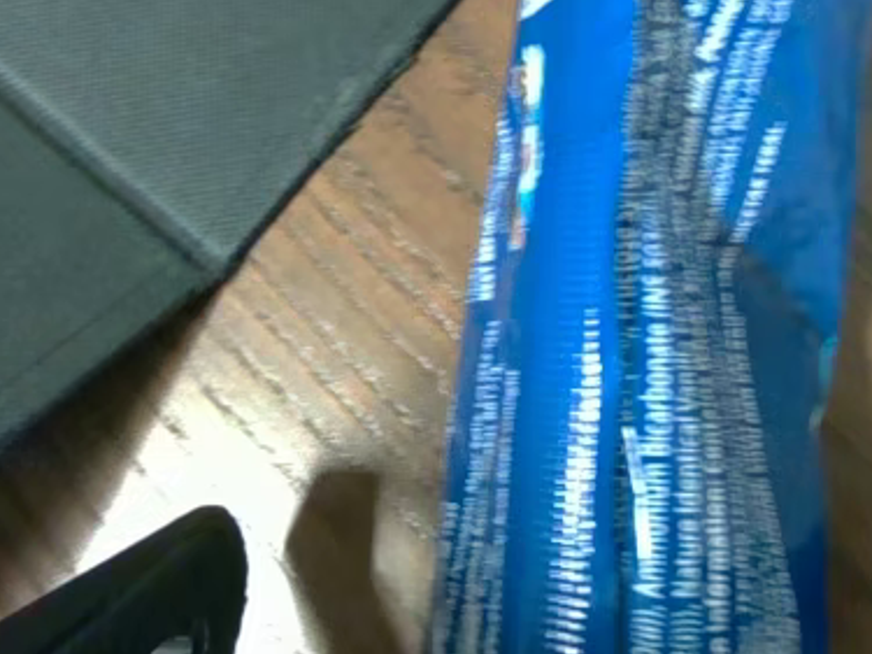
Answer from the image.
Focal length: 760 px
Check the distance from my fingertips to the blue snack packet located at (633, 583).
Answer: 3.1 cm in a straight line.
